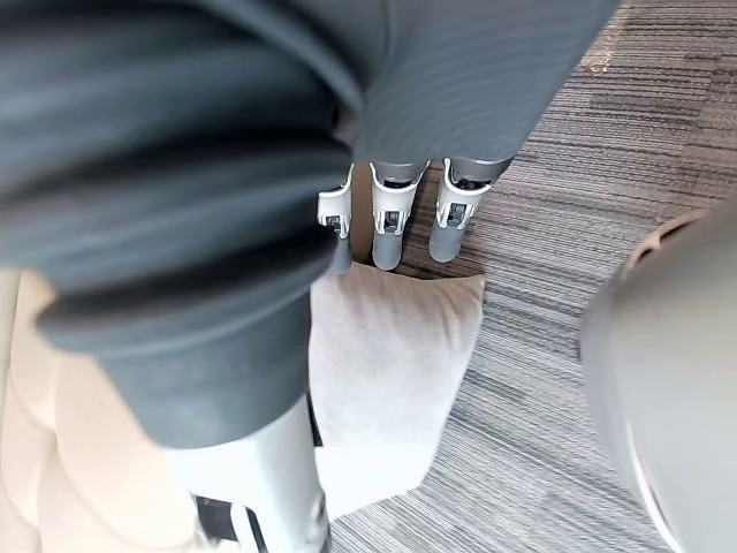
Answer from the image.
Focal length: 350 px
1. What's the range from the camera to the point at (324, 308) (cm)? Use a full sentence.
Measured from the camera, the point at (324, 308) is 36.0 cm away.
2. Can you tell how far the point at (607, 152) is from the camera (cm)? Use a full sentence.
The point at (607, 152) lies at roughly 45.5 cm from the camera.
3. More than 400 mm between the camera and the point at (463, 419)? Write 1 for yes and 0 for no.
1
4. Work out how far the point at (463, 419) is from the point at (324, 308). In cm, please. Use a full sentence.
In the real scene, the point at (463, 419) and the point at (324, 308) are separated by 35.1 cm, point to point.
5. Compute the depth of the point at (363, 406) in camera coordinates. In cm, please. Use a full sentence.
Along the camera's viewing axis, the point at (363, 406) is 39.6 cm out.
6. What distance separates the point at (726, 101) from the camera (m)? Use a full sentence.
The depth of the point at (726, 101) is 0.392 m.
